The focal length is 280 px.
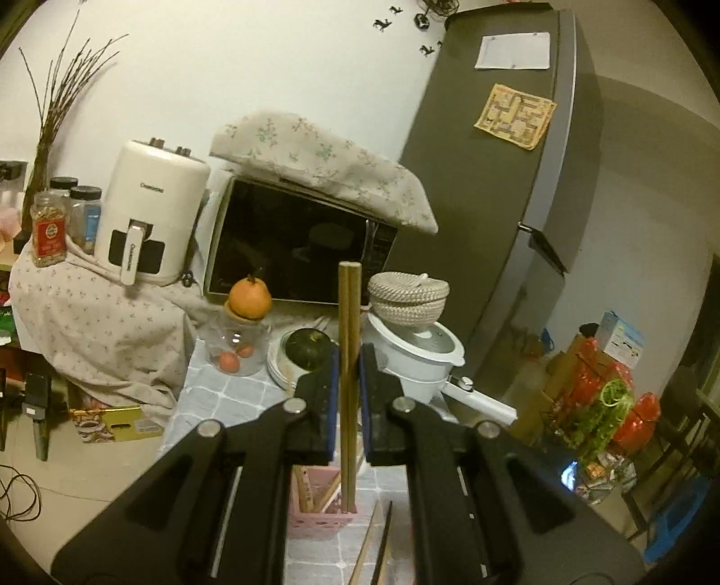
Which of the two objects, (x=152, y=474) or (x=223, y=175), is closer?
(x=152, y=474)

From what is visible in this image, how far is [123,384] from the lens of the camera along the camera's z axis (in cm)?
44.3

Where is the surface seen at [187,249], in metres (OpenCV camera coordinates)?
(-0.381, -0.081, 0.575)

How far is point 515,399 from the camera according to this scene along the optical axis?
1.413 metres

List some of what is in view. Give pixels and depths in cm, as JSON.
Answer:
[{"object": "dark refrigerator", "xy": [491, 180], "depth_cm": 69.5}, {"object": "white air fryer", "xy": [152, 212], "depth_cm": 43.2}, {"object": "floral cloth", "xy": [323, 161], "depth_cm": 51.3}, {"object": "holder", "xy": [322, 508], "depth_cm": 25.4}]

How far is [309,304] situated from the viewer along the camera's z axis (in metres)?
0.723

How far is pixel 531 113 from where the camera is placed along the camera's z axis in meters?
0.565

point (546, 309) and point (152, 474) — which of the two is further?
point (546, 309)

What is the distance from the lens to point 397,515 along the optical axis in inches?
12.27

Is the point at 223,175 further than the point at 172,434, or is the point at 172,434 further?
the point at 223,175

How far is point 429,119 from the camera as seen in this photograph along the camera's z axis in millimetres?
894

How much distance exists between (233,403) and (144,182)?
0.450 meters

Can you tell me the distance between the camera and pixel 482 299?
69.8 cm

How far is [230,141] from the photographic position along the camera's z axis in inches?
14.62

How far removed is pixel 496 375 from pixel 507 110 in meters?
0.921

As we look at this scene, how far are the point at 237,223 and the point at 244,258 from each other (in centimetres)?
7.3

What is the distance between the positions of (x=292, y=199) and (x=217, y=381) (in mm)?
387

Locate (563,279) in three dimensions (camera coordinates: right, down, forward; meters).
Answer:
(1.059, -0.019, 1.056)
